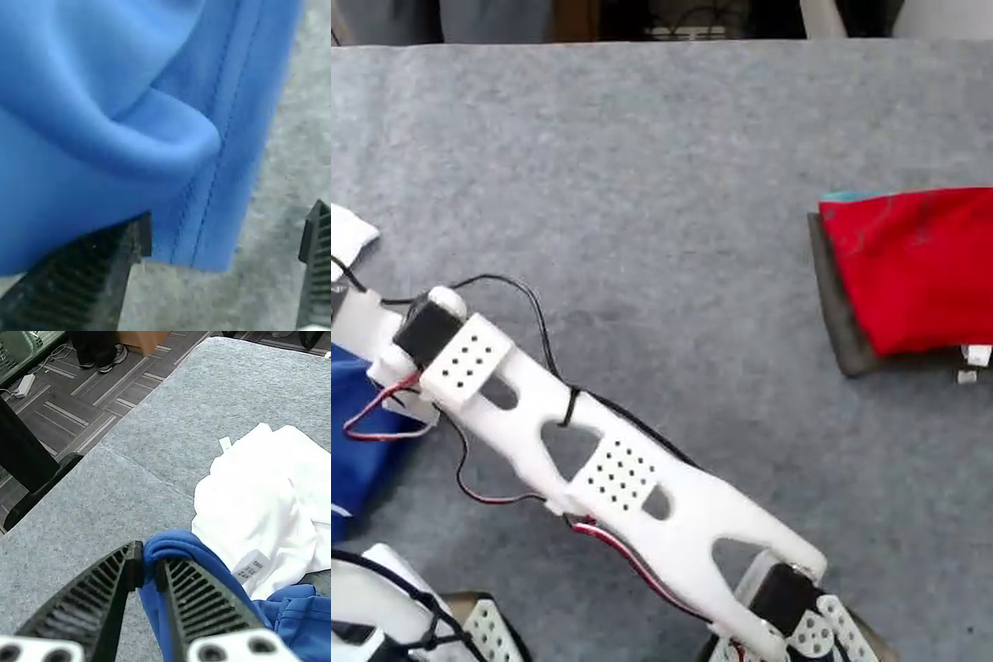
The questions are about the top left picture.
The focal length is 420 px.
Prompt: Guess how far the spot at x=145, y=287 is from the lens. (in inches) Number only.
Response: 5.2

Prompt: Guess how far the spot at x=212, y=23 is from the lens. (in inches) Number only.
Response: 4.5

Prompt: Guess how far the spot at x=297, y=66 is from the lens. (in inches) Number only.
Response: 4.6

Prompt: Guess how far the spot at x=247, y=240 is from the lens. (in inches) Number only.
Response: 5.1

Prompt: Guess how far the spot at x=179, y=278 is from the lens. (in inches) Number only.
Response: 5.2

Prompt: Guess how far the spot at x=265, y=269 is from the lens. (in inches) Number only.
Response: 5.2

